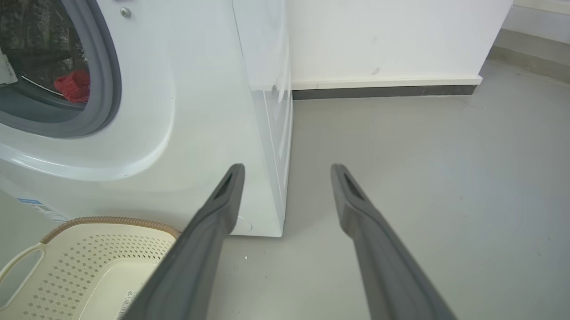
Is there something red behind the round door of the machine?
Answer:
Yes, there is.
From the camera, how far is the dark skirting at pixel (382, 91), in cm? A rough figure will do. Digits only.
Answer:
84
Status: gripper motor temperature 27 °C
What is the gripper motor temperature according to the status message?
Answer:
The gripper motor temperature is 27 °C.
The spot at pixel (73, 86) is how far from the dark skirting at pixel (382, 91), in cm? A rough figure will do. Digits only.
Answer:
88
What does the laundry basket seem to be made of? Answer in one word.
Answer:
Plastic
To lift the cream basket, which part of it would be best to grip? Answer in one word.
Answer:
Handle
